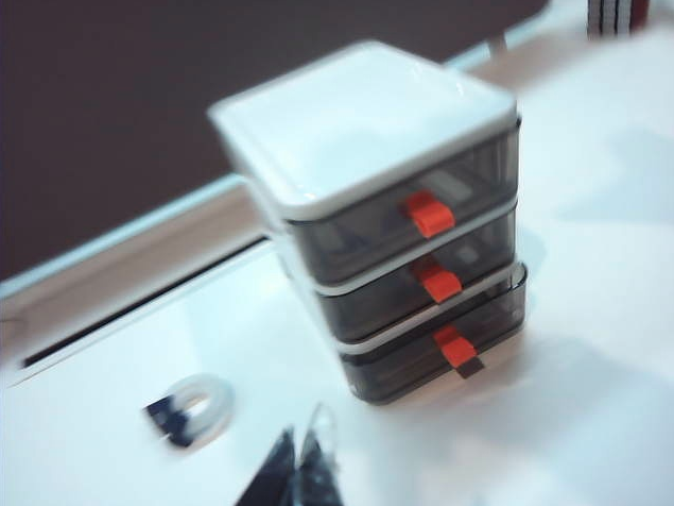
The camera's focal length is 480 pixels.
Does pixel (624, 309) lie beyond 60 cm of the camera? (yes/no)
no
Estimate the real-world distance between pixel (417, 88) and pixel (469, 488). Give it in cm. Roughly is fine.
22 cm
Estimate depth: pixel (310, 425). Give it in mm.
314 mm
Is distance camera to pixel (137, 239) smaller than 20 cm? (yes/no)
no
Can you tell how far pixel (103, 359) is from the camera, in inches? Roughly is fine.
16 in
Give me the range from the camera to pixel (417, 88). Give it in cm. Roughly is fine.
27 cm
